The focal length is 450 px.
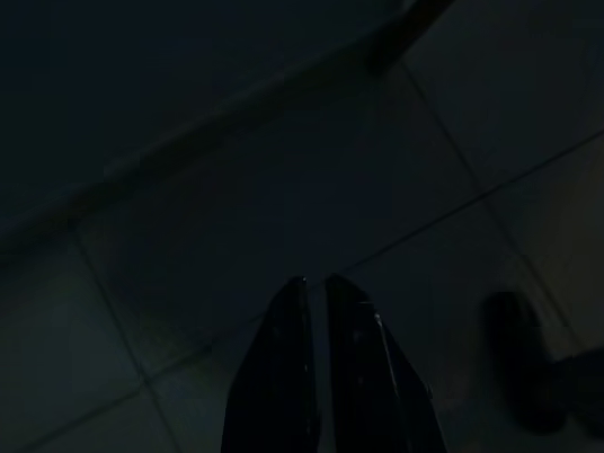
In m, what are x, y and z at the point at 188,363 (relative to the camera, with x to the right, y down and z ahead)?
(-0.168, 0.203, 0.657)

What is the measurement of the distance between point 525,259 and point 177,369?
0.54 metres

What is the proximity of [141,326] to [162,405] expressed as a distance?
120 mm

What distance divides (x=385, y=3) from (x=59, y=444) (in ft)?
2.59

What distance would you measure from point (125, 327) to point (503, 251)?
1.883ft

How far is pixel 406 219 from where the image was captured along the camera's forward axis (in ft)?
2.23

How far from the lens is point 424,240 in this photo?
2.210ft

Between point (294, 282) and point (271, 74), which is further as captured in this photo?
point (271, 74)

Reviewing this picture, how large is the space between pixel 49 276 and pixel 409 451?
76.1 centimetres

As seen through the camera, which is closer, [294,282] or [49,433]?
[294,282]

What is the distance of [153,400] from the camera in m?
0.65

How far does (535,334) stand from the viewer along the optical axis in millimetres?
643

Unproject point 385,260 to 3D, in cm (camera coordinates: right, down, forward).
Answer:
(12.3, 5.1, 67.0)

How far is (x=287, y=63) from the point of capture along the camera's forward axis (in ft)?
2.09

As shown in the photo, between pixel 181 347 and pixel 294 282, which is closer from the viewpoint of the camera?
pixel 294 282

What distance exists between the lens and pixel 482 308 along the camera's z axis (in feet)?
2.16

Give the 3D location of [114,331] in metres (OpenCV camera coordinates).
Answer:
(-0.285, 0.160, 0.669)

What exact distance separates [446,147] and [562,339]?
1.064ft

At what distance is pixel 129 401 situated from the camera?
2.127 ft

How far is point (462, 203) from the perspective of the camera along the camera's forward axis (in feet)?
2.24

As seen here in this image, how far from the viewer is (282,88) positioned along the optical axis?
27.33 inches
